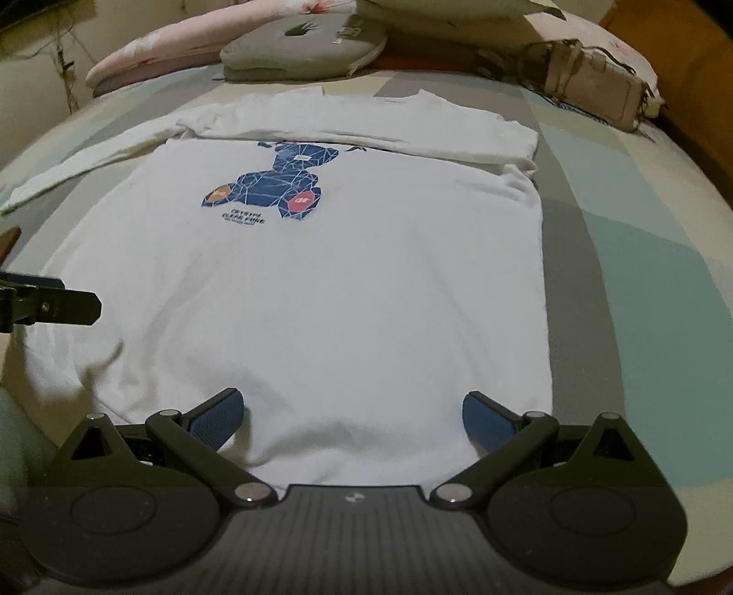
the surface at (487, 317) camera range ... 18 cm.
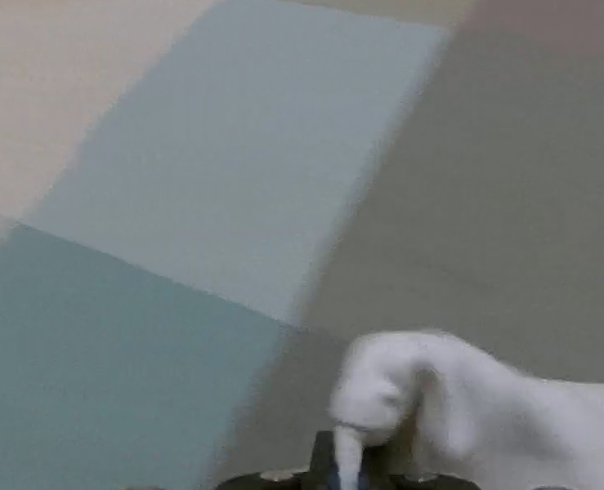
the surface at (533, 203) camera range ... 26 cm.
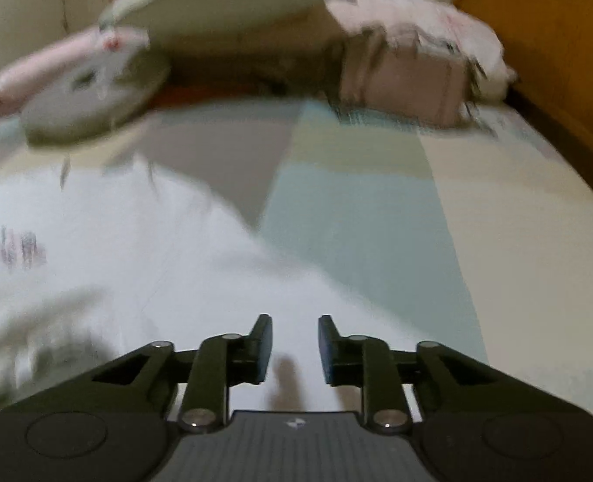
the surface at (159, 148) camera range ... 39 cm.
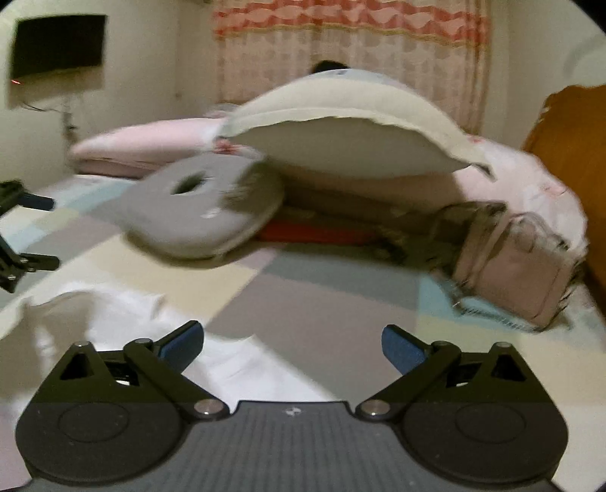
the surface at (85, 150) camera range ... 92 cm.
